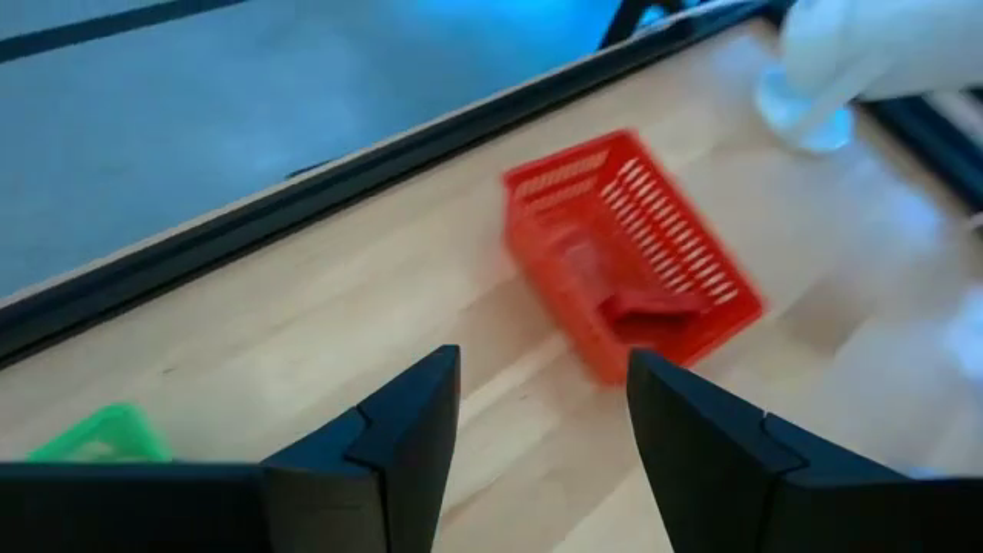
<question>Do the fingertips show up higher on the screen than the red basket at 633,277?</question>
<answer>no</answer>
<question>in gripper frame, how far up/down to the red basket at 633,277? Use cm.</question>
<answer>6.4cm down</answer>
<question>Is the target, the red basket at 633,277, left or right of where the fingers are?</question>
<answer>right</answer>
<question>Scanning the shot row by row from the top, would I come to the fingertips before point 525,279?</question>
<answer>no</answer>
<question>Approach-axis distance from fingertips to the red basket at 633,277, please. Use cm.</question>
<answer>about 24.2cm</answer>
